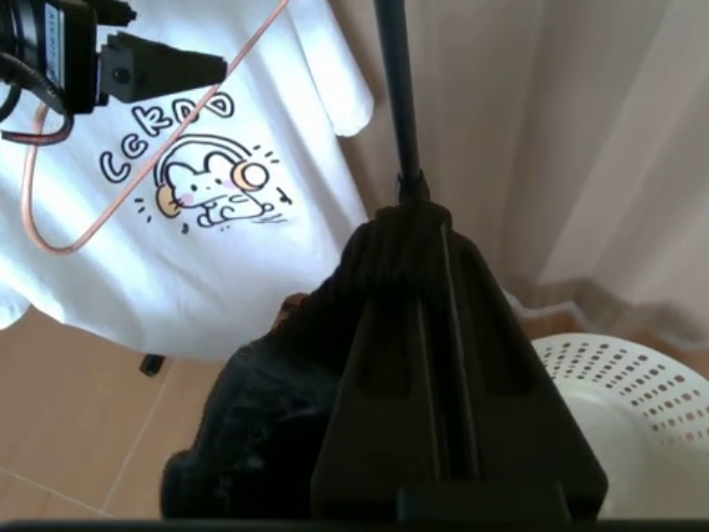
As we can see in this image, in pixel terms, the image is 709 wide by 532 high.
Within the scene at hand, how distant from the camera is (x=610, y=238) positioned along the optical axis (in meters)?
0.882

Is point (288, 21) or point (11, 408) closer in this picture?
point (288, 21)

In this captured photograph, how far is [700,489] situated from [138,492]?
124.5 centimetres

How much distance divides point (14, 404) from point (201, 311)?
95.7 cm

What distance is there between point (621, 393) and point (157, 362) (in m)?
1.195

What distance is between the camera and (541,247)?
0.946m

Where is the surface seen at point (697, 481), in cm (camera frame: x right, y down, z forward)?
(65.1, 40.8, 84.0)

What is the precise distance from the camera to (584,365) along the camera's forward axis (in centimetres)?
99.0

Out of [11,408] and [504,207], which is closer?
[504,207]

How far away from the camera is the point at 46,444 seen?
4.299 ft

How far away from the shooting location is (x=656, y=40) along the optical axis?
0.483 m

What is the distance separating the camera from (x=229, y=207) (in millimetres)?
707

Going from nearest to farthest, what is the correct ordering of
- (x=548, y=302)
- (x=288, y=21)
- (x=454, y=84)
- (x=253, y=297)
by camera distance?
1. (x=288, y=21)
2. (x=454, y=84)
3. (x=253, y=297)
4. (x=548, y=302)

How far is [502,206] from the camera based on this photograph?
94.9 centimetres

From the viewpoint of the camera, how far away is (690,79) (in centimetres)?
51.1

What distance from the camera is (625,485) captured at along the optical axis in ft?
3.358

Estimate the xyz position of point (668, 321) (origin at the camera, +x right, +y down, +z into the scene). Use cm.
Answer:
(75.6, 13.4, 108.1)

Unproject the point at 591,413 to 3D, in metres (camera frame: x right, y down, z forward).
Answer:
(0.577, 0.358, 1.108)

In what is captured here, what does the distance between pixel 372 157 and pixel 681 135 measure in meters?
0.459

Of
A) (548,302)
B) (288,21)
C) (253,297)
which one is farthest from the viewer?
(548,302)

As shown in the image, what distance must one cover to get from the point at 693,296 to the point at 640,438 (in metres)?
0.355

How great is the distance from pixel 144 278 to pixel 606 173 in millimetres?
694

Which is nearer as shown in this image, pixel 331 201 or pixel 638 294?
pixel 331 201
